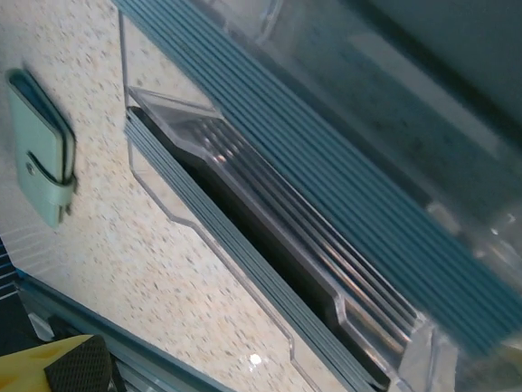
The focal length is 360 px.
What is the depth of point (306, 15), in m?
0.107
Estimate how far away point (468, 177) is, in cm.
9.4
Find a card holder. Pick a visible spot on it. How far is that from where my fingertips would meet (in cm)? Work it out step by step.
Where the fingertips would meet: pixel (280, 352), depth ≈ 9.3 cm
Card holder: pixel (43, 136), depth ≈ 24.6 cm
Forward = object depth - fingertip depth = 24.6 - 9.3 = 15.3 cm
Right of the fingertips ≈ -16.4 cm
Down from the fingertips ≈ -9.4 cm
Straight-line distance = √(forward² + right² + down²) = √(15.3² + (-16.4)² + (-9.4)²) = 24.3 cm
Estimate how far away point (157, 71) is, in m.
0.163
